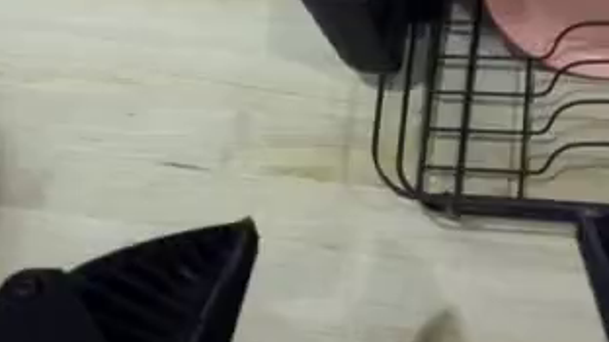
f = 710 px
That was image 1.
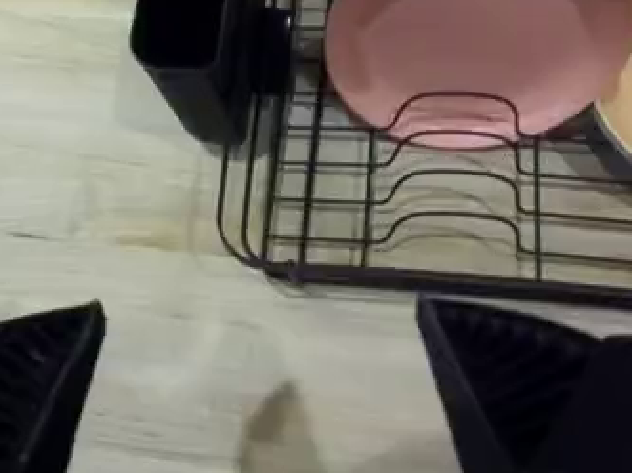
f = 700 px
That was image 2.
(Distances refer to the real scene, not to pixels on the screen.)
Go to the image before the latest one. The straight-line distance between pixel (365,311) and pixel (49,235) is 22.9 cm.
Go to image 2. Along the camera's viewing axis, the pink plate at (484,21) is 43.2 cm out.
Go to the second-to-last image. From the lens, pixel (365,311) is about 45.6 cm away.
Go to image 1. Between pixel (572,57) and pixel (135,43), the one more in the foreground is pixel (572,57).
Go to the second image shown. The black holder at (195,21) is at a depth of 45.1 cm.
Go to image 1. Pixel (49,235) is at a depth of 52.6 cm.
